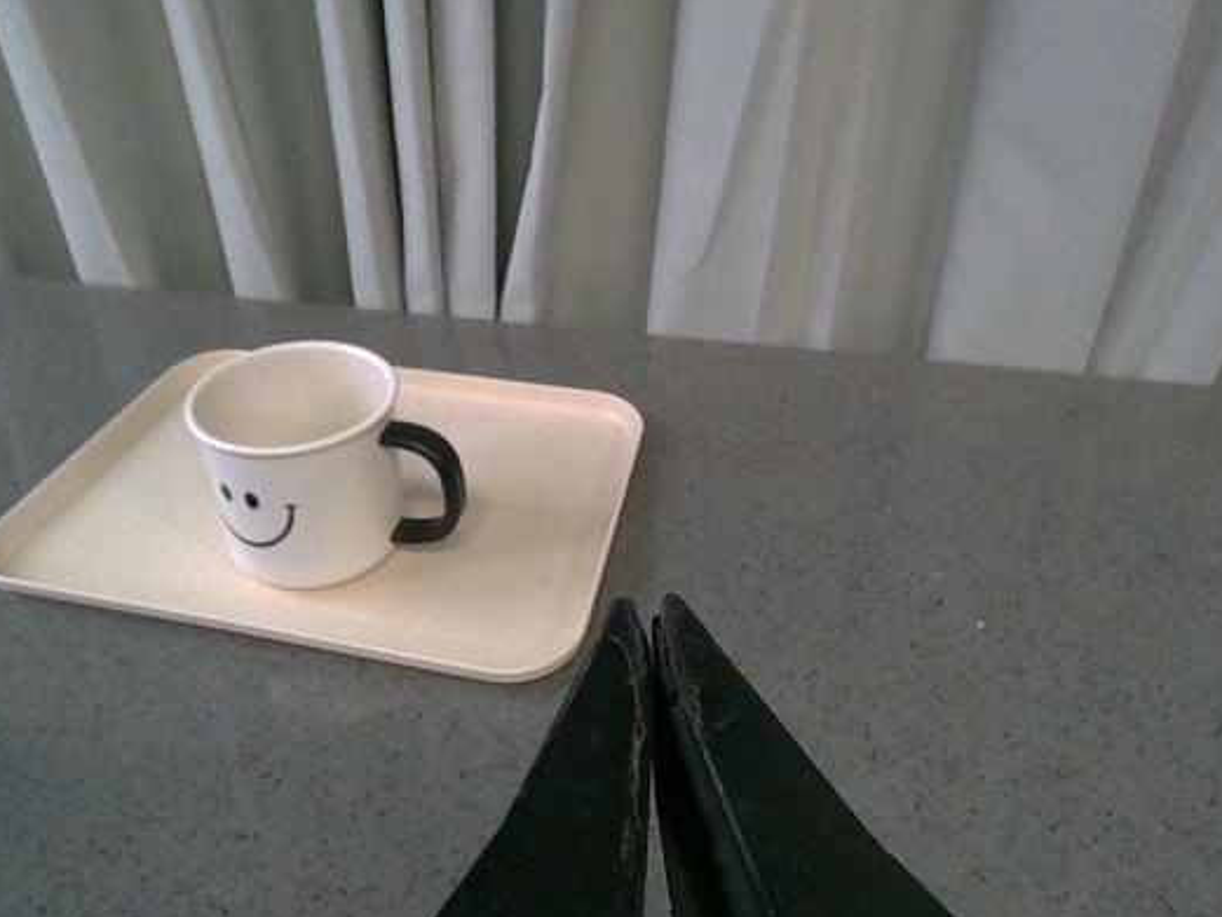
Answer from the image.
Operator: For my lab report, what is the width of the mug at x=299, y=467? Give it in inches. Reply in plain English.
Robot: The width of the mug at x=299, y=467 is 3.7in.
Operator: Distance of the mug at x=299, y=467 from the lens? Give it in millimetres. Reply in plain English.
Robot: Relative to the camera, the mug at x=299, y=467 sits at a depth of 393mm.
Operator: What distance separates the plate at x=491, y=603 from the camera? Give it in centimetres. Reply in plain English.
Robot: The plate at x=491, y=603 has a depth from the camera of 44.0cm.
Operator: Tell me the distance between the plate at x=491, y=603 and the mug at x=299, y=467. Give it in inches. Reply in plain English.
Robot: The direct distance between the plate at x=491, y=603 and the mug at x=299, y=467 works out to 4.4in.
